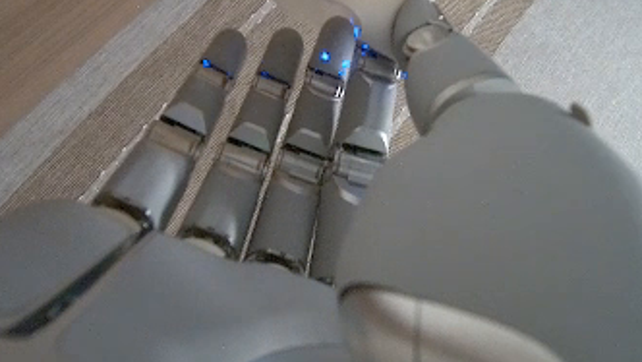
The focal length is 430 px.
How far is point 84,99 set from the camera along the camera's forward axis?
0.449 meters

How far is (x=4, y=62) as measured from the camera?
34.3 cm

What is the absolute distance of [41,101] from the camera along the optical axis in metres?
0.435

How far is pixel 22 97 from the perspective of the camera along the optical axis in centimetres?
40.2

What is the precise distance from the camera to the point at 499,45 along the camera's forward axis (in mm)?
650

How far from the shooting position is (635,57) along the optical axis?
0.752 metres

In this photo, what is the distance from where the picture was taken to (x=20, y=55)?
1.159ft
